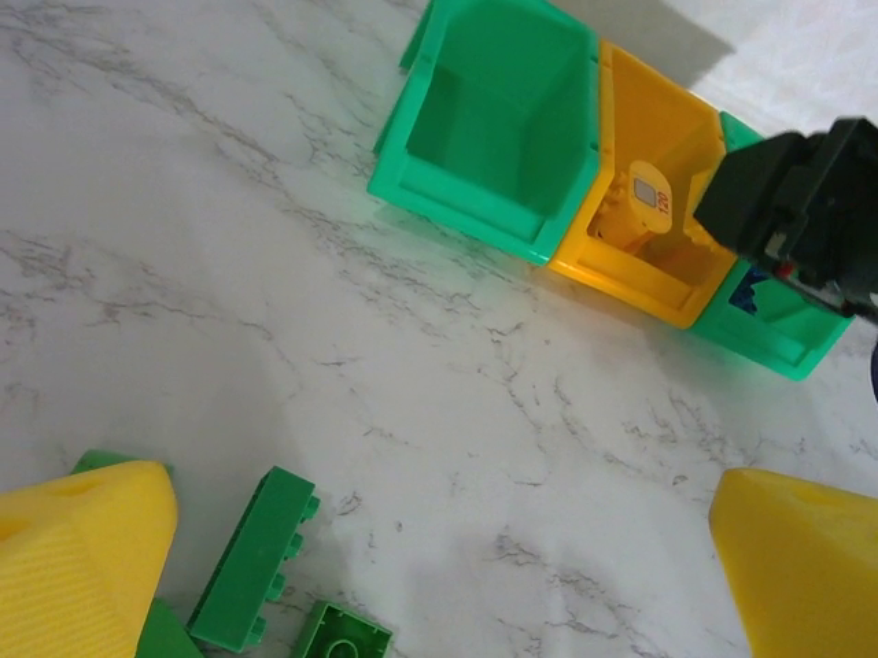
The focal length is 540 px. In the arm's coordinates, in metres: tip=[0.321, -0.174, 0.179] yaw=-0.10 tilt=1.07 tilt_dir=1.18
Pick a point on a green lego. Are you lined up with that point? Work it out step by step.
Green lego: at (244, 579)
Spot straight below the gripper: (277, 550)
Gap right in the image ≈ -0.011 m
Gap up in the image ≈ -0.010 m
Image right, in the arm's axes = (cos(yaw), sin(yaw)) = (cos(-0.10), sin(-0.10)) = (0.995, -0.100)
Image up, in the arm's axes = (-sin(yaw), cos(yaw)) = (0.100, 0.995)
Move = gap right · image right + gap up · image up = -0.011 · (0.995, -0.100) + (-0.010) · (0.100, 0.995) = (-0.012, -0.009) m
New position = tip + move = (0.321, -0.174) + (-0.012, -0.009) = (0.309, -0.183) m
Length of the move = √((-0.012)² + (-0.009)²) = 0.015 m
Lined up (within 0.02 m)? 0.015 < 0.02, so yes
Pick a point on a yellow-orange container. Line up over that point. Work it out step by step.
Yellow-orange container: at (635, 246)
Spot straight below the gripper: (277, 550)
Gap right in the image ≈ 0.211 m
Gap up in the image ≈ 0.205 m
Image right, in the arm's axes = (cos(yaw), sin(yaw)) = (cos(-0.10), sin(-0.10)) = (0.995, -0.100)
Image up, in the arm's axes = (-sin(yaw), cos(yaw)) = (0.100, 0.995)
Move = gap right · image right + gap up · image up = 0.211 · (0.995, -0.100) + 0.205 · (0.100, 0.995) = (0.230, 0.183) m
New position = tip + move = (0.321, -0.174) + (0.230, 0.183) = (0.551, 0.009) m
Length of the move = √(0.230² + 0.183²) = 0.294 m
Lined up already (within 0.02 m)? 0.294 ≥ 0.02, so no
